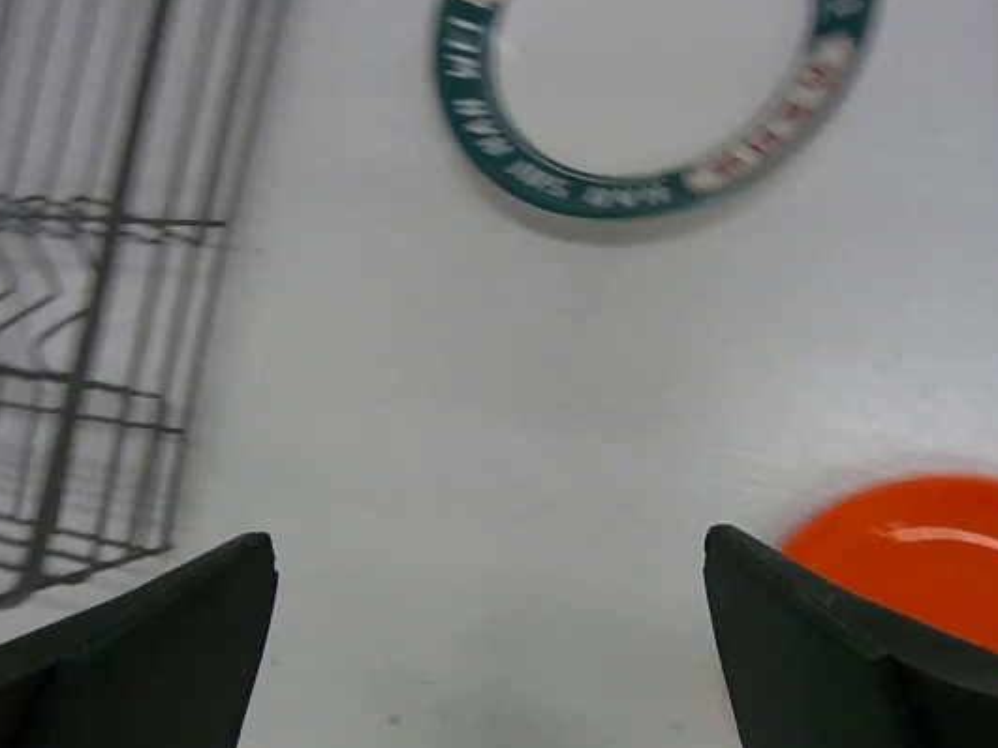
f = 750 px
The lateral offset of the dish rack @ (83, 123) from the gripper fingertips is 25 centimetres left.
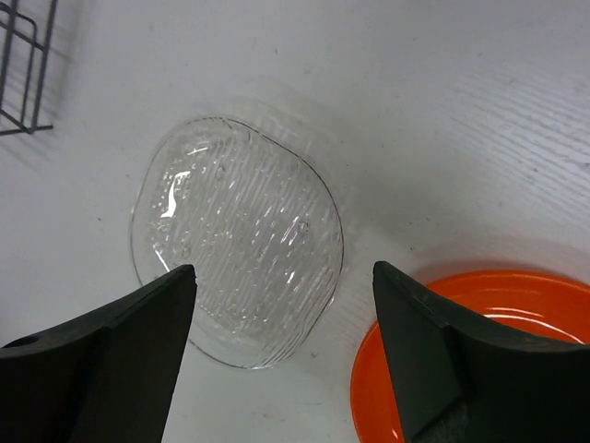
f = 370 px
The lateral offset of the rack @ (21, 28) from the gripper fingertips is 21 centimetres left.
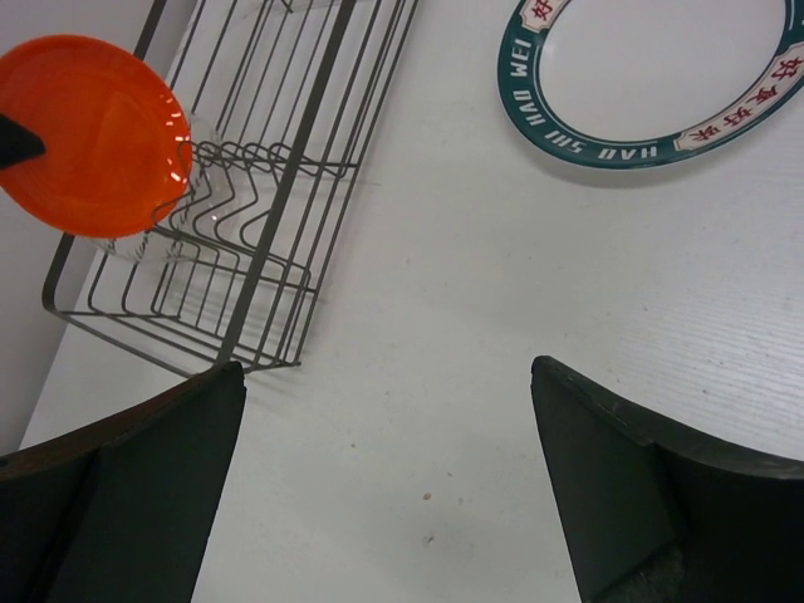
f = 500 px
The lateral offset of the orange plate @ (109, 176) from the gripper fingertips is 23 centimetres left.
